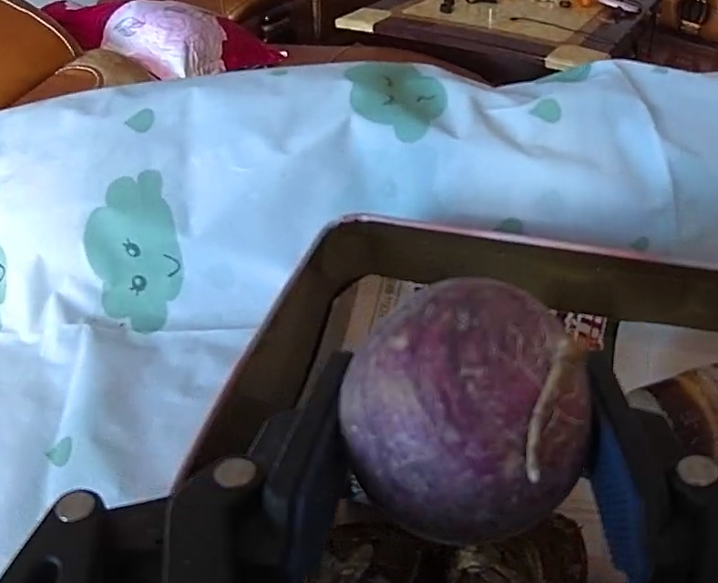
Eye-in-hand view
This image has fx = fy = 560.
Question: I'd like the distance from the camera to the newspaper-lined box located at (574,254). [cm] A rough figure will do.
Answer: 16 centimeters

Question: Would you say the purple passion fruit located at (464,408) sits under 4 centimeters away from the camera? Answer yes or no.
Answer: no

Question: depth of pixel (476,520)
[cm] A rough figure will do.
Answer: 8 centimeters

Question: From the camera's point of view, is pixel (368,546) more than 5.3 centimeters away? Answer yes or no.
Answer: yes

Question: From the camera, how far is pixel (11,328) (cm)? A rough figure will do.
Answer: 22 centimeters

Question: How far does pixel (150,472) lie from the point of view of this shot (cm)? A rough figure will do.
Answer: 17 centimeters

